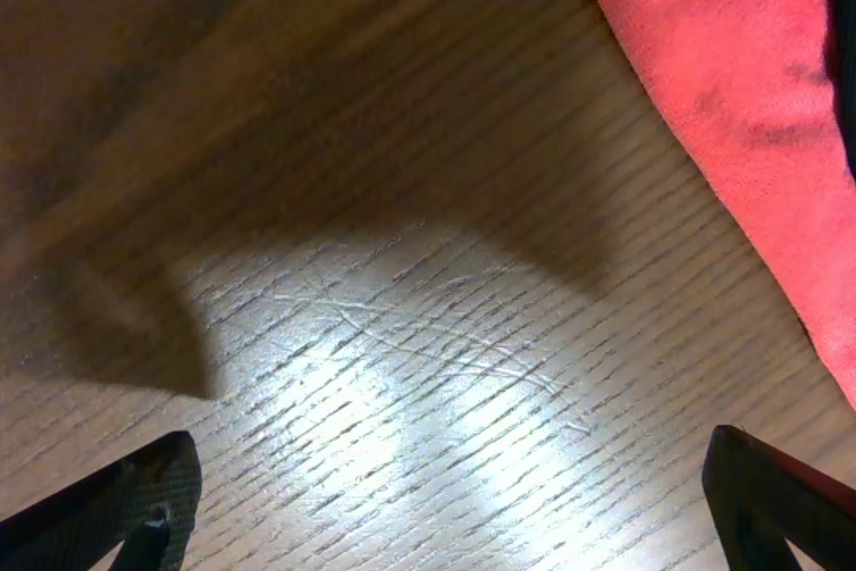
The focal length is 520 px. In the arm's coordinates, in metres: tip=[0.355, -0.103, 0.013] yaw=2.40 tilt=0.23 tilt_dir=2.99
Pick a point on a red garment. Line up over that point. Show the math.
Red garment: pixel (728, 56)
Where the gripper would land: (426, 406)
Offset right in the image ≈ 0.058 m
Offset up in the image ≈ 0.074 m
Image right, in the arm's axes = (cos(yaw), sin(yaw)) = (cos(2.40), sin(2.40)) = (-0.737, 0.675)
Image up, in the arm's axes = (-sin(yaw), cos(yaw)) = (-0.675, -0.737)
Move = offset right * image right + offset up * image up = 0.058 * (-0.737, 0.675) + 0.074 * (-0.675, -0.737) = (-0.093, -0.015) m
New position = tip + move = (0.355, -0.103) + (-0.093, -0.015) = (0.262, -0.118) m
Distance to move = sqrt((-0.093)^2 + (-0.015)^2) = 0.094 m
Lined up already (within 0.02 m)? 0.094 >= 0.02, so no
